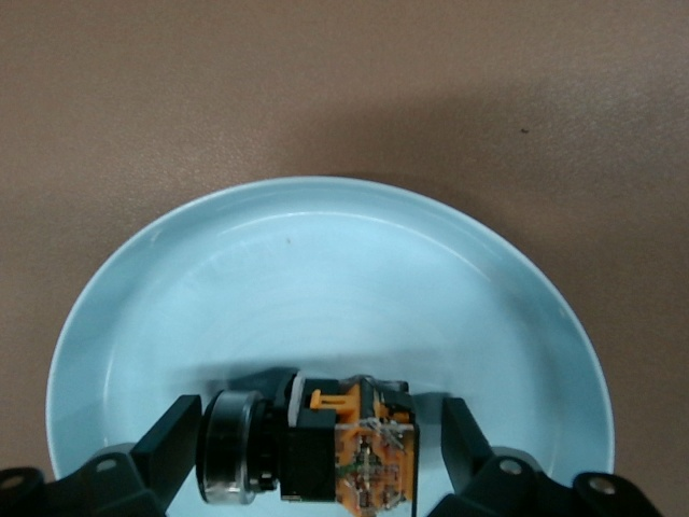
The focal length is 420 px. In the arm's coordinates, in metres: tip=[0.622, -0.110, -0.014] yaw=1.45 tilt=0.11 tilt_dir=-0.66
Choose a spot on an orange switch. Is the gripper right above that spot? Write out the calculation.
Orange switch: pixel (324, 452)
Spot straight below the gripper: (321, 420)
Gap right in the image: about 0.006 m
Gap up in the image: about 0.014 m (measured in the arm's xy plane; from this camera angle, the point appears below the landing spot)
Image right, in the arm's axes = (cos(yaw), sin(yaw)) = (cos(1.45), sin(1.45)) = (0.121, 0.993)
Image up, in the arm's axes = (-sin(yaw), cos(yaw)) = (-0.993, 0.121)
Move = gap right * image right + gap up * image up = 0.006 * (0.121, 0.993) + 0.014 * (-0.993, 0.121) = (-0.013, 0.008) m
New position = tip + move = (0.622, -0.110) + (-0.013, 0.008) = (0.609, -0.102) m
Distance to move = sqrt((-0.013)^2 + 0.008^2) = 0.015 m
Lined up (within 0.02 m)? 0.015 < 0.02, so yes
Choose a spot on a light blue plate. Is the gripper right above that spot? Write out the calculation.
Light blue plate: pixel (324, 248)
Spot straight below the gripper: (321, 420)
Gap right in the image: about 0.005 m
Gap up in the image: about 0.071 m
Image right, in the arm's axes = (cos(yaw), sin(yaw)) = (cos(1.45), sin(1.45)) = (0.121, 0.993)
Image up, in the arm's axes = (-sin(yaw), cos(yaw)) = (-0.993, 0.121)
Move = gap right * image right + gap up * image up = 0.005 * (0.121, 0.993) + 0.071 * (-0.993, 0.121) = (-0.070, 0.014) m
New position = tip + move = (0.622, -0.110) + (-0.070, 0.014) = (0.552, -0.096) m
Distance to move = sqrt((-0.070)^2 + 0.014^2) = 0.071 m
Lined up (within 0.02 m)? 0.071 >= 0.02, so no
